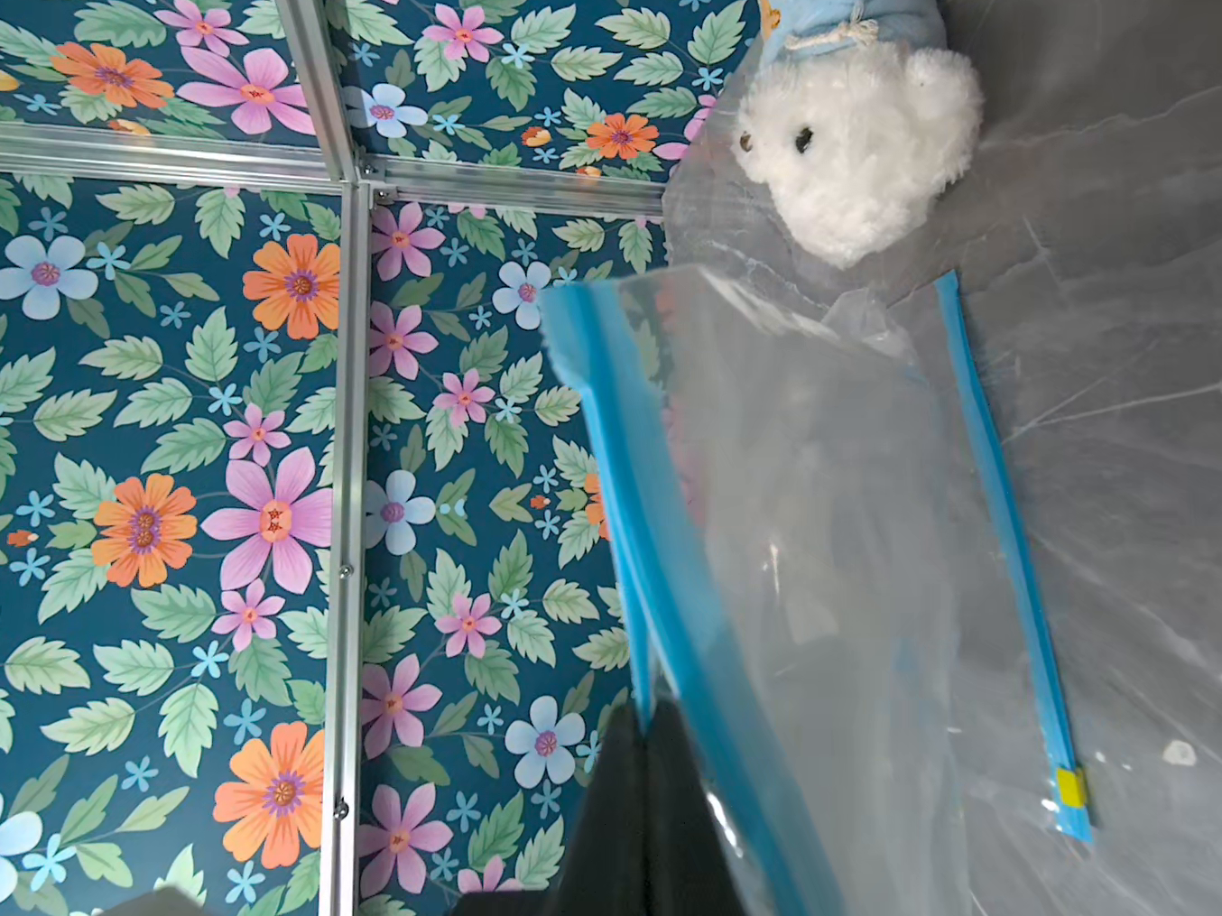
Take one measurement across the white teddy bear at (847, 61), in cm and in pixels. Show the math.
Actual size ~ 10.1 cm
Opposite edges: (760, 66), (960, 55)
Size in the image = sqrt((960 - 760)**2 + (66 - 55)**2) = 200 px
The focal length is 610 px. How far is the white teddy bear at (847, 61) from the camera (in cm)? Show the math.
Depth = focal length * actual size / size in the image = 610 * 10.1 / 200 = 30.8 cm
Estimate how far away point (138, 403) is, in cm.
64.4
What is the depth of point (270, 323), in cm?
69.6
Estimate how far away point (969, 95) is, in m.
0.281
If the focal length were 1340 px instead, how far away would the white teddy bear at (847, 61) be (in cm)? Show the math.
Depth = focal length * actual size / size in the image = 1340 * 10.1 / 200 = 67.7 cm
